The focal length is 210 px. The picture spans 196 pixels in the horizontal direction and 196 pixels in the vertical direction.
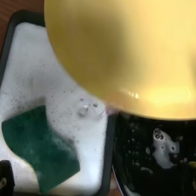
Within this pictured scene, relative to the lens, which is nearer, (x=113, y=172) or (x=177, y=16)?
(x=177, y=16)

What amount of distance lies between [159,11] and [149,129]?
26.7cm

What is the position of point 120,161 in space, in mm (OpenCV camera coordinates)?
(38, 108, 361)

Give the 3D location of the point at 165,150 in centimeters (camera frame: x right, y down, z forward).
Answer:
(12.6, 9.8, 39.4)

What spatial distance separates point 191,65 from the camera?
17.6 centimetres

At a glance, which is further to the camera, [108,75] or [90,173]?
[90,173]

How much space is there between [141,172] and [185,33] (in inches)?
10.77

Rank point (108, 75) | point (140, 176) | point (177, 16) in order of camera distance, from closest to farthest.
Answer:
point (177, 16) < point (108, 75) < point (140, 176)

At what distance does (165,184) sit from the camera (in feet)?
1.25

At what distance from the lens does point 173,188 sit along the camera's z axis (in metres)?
0.39

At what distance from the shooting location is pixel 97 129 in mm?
353

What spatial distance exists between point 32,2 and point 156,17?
28.6cm

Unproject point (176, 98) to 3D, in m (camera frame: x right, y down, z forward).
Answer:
(0.069, 0.000, 0.186)

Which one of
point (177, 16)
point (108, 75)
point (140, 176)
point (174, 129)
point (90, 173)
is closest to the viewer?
point (177, 16)

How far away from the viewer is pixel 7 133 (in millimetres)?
293

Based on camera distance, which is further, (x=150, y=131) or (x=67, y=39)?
(x=150, y=131)

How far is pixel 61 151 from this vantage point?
311 millimetres

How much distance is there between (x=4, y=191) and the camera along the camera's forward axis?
0.09 meters

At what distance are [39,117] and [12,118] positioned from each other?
0.123ft

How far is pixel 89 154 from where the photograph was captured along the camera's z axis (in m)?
0.34

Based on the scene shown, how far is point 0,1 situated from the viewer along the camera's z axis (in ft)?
1.17

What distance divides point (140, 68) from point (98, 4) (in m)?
0.06

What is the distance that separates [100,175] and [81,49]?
230 mm
